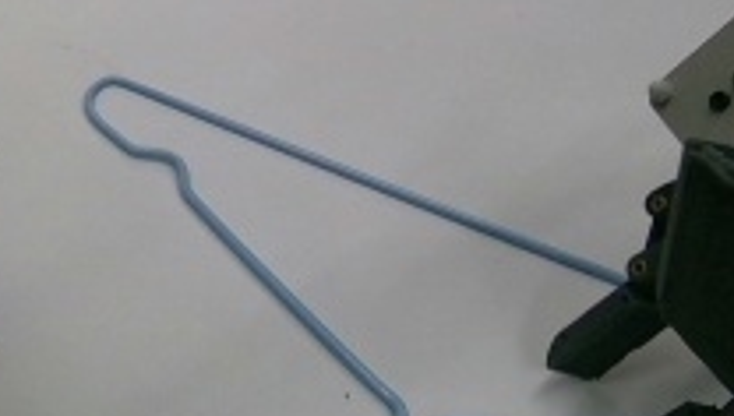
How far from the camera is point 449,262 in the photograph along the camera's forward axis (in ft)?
1.054

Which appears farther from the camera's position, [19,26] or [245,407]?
[19,26]

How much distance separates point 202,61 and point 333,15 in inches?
3.46

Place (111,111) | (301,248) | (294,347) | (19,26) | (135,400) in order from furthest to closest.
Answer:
(19,26)
(111,111)
(301,248)
(294,347)
(135,400)

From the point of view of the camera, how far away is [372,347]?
0.944ft

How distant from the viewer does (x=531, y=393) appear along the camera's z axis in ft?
0.940

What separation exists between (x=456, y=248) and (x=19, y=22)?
258mm

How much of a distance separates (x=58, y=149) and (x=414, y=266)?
16.3cm

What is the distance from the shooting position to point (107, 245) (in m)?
0.296

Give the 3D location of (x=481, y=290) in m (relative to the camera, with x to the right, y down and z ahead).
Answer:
(0.043, 0.032, 0.315)

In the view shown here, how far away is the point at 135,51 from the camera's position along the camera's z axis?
0.384m

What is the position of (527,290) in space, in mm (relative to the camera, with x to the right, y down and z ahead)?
(61, 32, 319)

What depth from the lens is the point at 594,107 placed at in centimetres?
40.9

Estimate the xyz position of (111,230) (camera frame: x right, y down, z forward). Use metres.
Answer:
(-0.104, 0.010, 0.301)

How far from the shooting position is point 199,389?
10.34 inches

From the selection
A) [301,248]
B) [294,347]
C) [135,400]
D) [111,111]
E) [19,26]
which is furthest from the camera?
[19,26]

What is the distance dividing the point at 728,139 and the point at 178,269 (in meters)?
0.190

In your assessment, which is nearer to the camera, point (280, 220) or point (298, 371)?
point (298, 371)

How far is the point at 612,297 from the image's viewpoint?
0.271 meters

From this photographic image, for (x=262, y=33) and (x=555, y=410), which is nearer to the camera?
(x=555, y=410)

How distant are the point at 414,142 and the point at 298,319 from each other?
11.7cm

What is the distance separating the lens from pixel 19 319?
266 mm

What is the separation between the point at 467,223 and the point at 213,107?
0.427 ft
